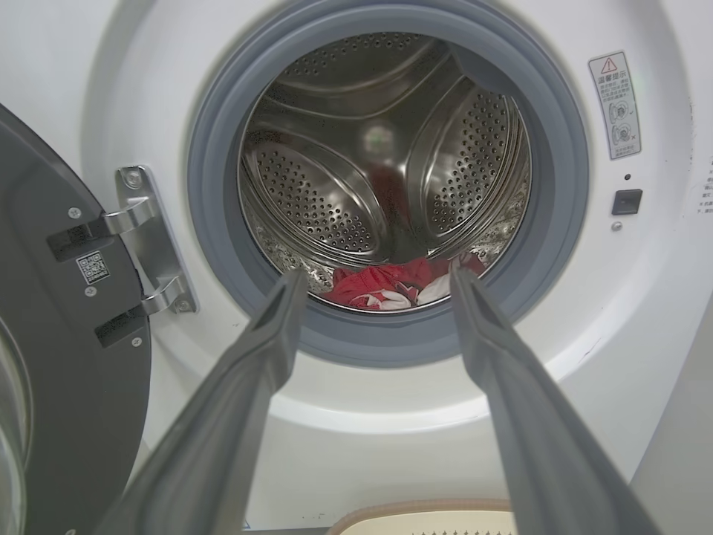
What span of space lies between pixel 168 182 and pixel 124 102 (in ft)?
0.22

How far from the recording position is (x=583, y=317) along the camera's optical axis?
35.4 cm

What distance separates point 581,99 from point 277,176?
22.13 inches

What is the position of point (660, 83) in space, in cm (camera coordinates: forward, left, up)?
(24.3, -22.6, 13.7)

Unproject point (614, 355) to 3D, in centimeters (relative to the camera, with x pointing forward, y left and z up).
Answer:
(35.2, -26.4, -9.1)

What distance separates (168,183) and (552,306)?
1.222ft

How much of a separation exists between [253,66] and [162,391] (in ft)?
1.10

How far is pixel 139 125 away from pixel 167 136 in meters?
0.02

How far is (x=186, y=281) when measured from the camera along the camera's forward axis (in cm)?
35.3

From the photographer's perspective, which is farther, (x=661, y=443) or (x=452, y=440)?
(x=661, y=443)

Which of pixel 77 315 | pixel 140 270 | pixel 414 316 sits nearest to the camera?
pixel 77 315

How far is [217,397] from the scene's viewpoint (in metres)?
0.07

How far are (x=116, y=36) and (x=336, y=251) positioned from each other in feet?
1.82

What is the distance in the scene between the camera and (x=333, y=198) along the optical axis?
731 millimetres

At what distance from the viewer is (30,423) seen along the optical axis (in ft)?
0.86

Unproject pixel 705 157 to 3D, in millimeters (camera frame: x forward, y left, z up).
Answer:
(254, -273, 86)

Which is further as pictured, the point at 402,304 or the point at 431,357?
the point at 402,304

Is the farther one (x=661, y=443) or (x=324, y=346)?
(x=661, y=443)

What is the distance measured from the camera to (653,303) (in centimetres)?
32.0

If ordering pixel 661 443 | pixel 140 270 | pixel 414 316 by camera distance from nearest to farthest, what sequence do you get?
pixel 140 270 < pixel 414 316 < pixel 661 443

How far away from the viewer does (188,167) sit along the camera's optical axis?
30.6 centimetres

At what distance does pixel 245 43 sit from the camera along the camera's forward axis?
26.0cm

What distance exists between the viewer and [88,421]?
29.4cm
